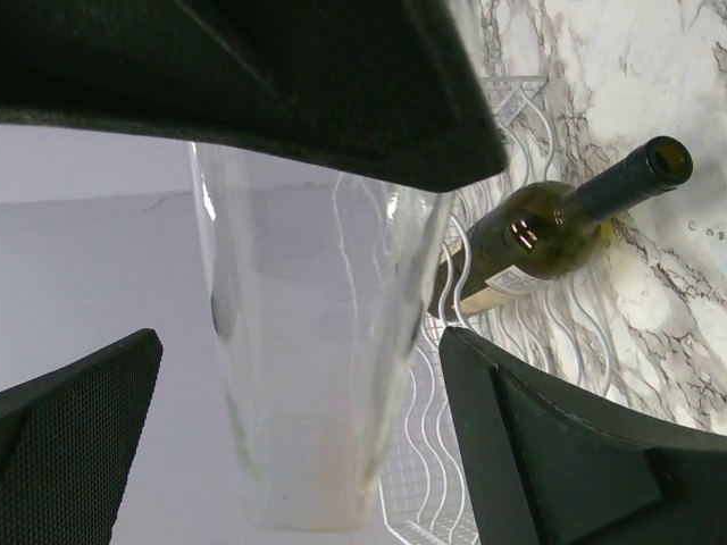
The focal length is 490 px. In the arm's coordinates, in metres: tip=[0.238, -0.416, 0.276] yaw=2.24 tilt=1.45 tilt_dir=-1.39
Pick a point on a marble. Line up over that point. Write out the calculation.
Marble: at (678, 68)
Spot straight below the gripper: right of the image
Offset right in the image ~ -0.155 m
Offset up in the image ~ 0.079 m
Image right, in the arm's axes = (cos(yaw), sin(yaw)) = (cos(2.24), sin(2.24)) = (-0.620, 0.784)
Image up, in the arm's axes = (-sin(yaw), cos(yaw)) = (-0.784, -0.620)
Move = offset right * image right + offset up * image up = -0.155 * (-0.620, 0.784) + 0.079 * (-0.784, -0.620) = (0.034, -0.171) m
Goal = tip + move = (0.238, -0.416) + (0.034, -0.171) = (0.272, -0.587) m
Length of the move = sqrt(0.034**2 + (-0.171)**2) = 0.174 m
Already lined up (within 0.02 m)? 0.174 >= 0.02, so no
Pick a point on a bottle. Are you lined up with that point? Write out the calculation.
Bottle: at (534, 239)
Spot straight below the gripper: right of the image
Offset right in the image ~ -0.175 m
Offset up in the image ~ -0.033 m
Image right, in the arm's axes = (cos(yaw), sin(yaw)) = (cos(2.24), sin(2.24)) = (-0.620, 0.784)
Image up, in the arm's axes = (-sin(yaw), cos(yaw)) = (-0.784, -0.620)
Move = offset right * image right + offset up * image up = -0.175 * (-0.620, 0.784) + (-0.033) * (-0.784, -0.620) = (0.134, -0.117) m
Goal = tip + move = (0.238, -0.416) + (0.134, -0.117) = (0.372, -0.533) m
Length of the move = sqrt(0.134**2 + (-0.117)**2) = 0.178 m
Lined up (within 0.02 m)? 0.178 >= 0.02, so no
